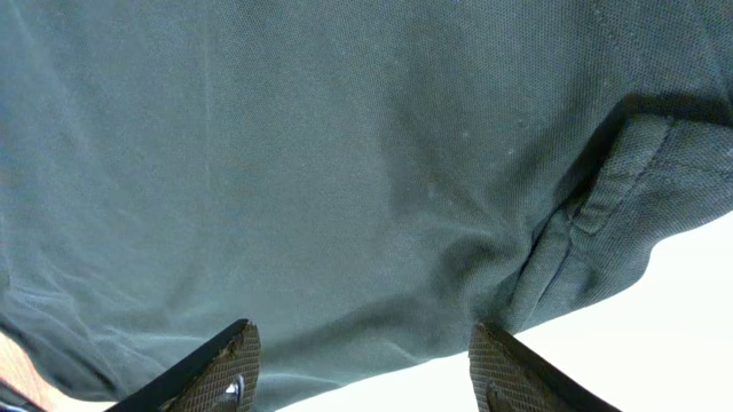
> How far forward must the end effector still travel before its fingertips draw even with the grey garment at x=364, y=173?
3.6 inches
